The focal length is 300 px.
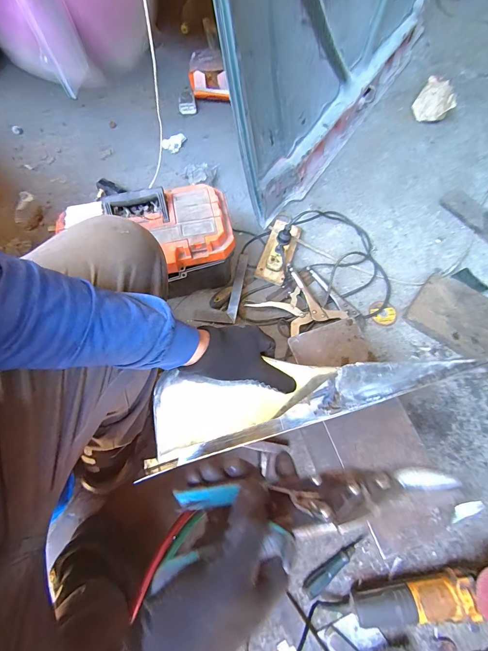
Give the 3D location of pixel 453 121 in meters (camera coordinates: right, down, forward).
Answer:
(0.739, -0.722, 1.077)

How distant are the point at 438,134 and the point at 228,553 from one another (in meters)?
1.365

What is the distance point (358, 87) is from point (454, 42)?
2.674 feet

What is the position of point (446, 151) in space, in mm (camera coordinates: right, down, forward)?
(684, -587, 1030)

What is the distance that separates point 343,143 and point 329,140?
0.051m

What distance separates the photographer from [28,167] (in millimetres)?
1028

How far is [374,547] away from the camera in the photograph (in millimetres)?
613

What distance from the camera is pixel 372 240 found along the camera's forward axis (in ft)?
2.928

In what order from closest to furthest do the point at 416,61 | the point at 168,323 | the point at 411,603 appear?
the point at 168,323 < the point at 411,603 < the point at 416,61

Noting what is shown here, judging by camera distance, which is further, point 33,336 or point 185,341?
point 185,341

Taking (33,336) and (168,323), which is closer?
(33,336)

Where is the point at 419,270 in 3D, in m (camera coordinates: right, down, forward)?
(0.484, -0.154, 0.843)

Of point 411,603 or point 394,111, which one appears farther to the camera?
point 394,111

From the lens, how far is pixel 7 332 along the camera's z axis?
258 mm

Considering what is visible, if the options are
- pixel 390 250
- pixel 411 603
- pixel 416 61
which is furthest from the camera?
pixel 416 61

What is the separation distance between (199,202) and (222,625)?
0.686 m

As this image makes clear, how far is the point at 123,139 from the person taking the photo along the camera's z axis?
1.085 metres

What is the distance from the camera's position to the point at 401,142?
104.9 centimetres

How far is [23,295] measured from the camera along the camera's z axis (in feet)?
0.831

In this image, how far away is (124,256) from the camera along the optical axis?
1.206 ft

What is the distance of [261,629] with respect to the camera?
574 millimetres

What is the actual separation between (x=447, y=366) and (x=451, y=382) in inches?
15.46

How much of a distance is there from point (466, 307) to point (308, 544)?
65.9 centimetres
